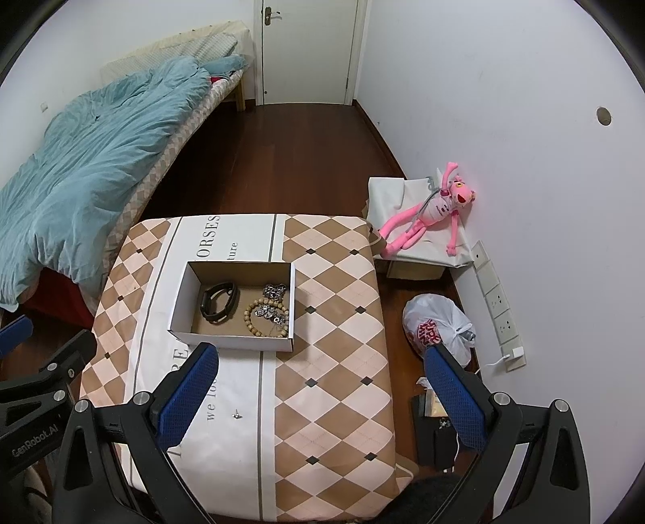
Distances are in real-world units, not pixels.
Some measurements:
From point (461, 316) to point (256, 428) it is 70.0 centimeters.
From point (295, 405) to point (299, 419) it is 2.2 centimeters.
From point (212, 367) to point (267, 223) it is 43.7 centimeters.
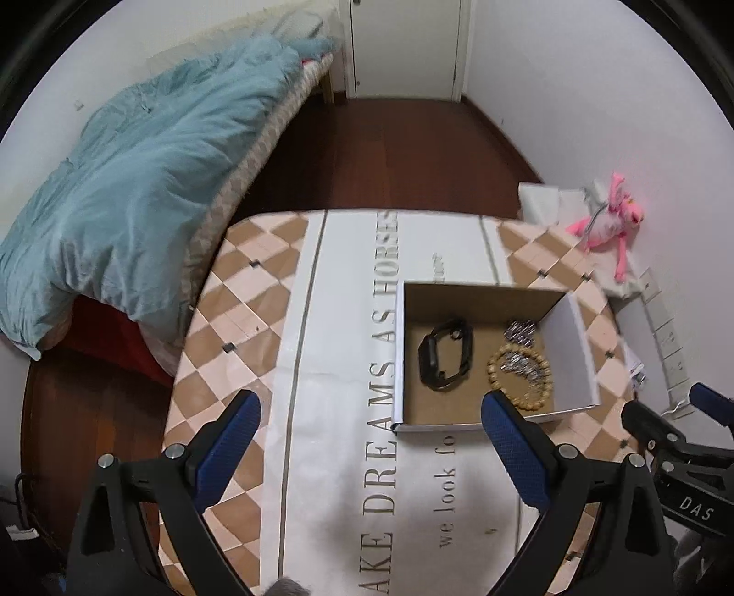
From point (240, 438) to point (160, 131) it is 78.3 centimeters.
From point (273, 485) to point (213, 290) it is 24.8 centimeters.
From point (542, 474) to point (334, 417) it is 21.6 centimeters.
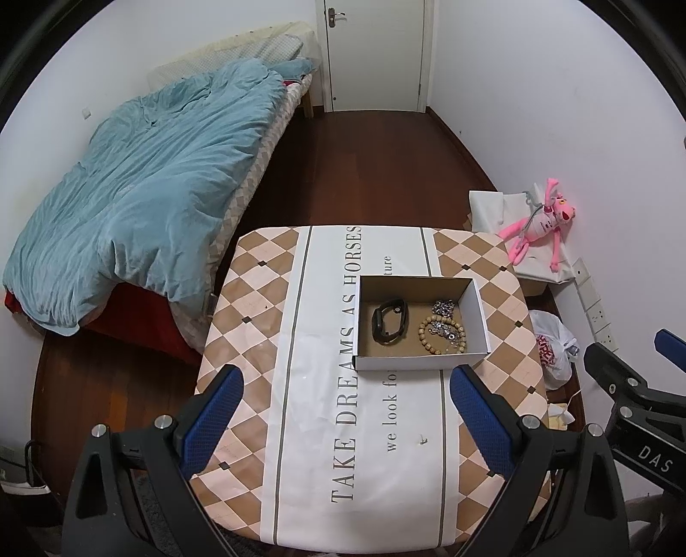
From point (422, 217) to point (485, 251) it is 76.0 centimeters.
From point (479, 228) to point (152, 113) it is 208.7 centimeters.
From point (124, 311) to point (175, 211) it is 32.2 centimeters.
